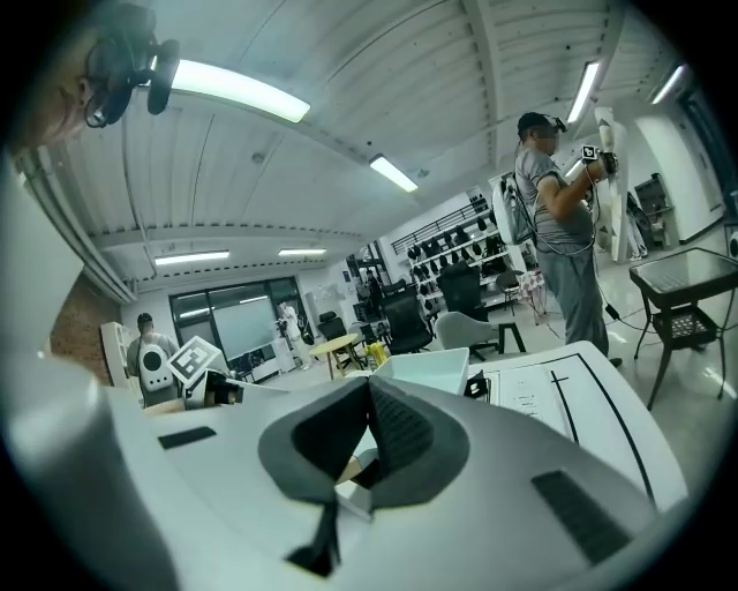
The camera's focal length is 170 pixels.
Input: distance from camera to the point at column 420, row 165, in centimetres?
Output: 248.0 centimetres.
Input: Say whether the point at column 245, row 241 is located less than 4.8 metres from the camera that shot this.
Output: Yes.
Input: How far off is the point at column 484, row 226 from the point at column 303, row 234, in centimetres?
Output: 348.3 centimetres.
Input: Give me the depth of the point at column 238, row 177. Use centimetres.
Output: 150.7 centimetres.
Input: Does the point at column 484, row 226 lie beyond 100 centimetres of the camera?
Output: Yes.
